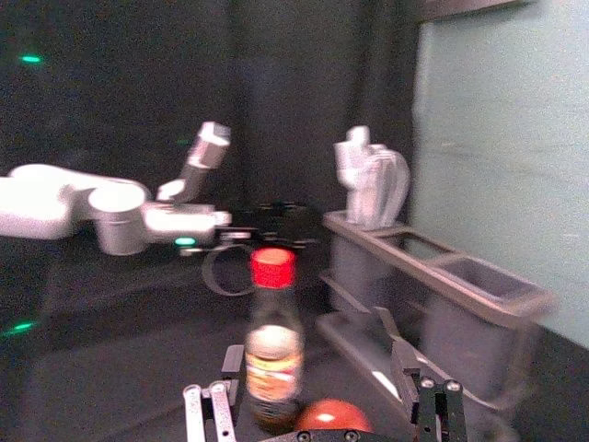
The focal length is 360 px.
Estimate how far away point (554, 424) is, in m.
0.350
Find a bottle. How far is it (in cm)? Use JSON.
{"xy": [274, 336], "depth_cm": 29.2}
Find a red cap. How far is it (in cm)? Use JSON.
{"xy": [272, 264], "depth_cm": 28.1}
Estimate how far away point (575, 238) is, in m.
0.710
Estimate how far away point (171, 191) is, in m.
0.466
